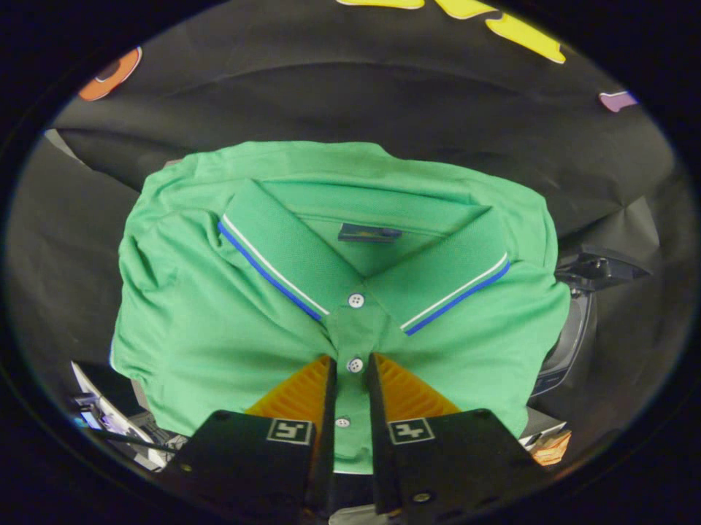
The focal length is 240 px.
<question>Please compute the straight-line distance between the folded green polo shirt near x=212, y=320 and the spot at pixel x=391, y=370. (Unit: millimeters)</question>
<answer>136</answer>
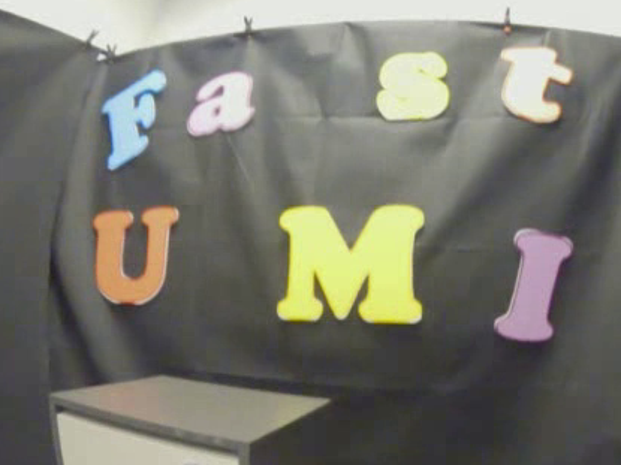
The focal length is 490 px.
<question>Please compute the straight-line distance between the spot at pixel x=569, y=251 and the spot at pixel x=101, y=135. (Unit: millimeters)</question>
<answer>1456</answer>
